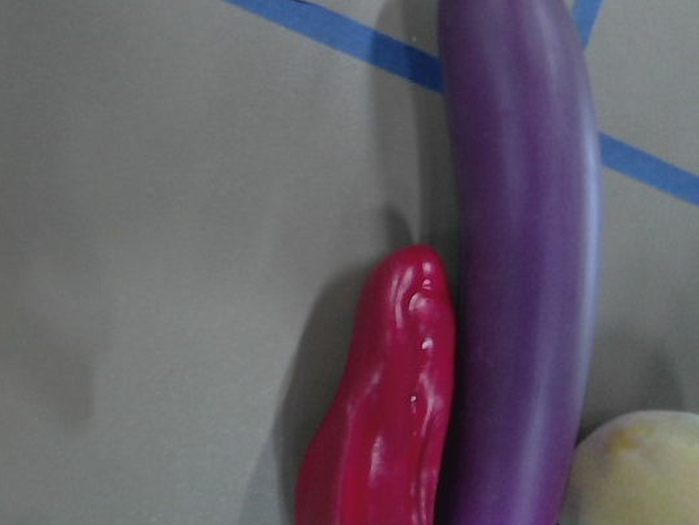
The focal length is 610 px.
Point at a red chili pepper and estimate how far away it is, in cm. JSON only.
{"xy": [371, 463], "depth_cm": 17.0}
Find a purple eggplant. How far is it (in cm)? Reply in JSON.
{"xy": [519, 106], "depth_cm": 16.2}
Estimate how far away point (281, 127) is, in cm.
18.0
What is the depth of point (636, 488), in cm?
18.3
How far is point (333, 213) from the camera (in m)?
0.187
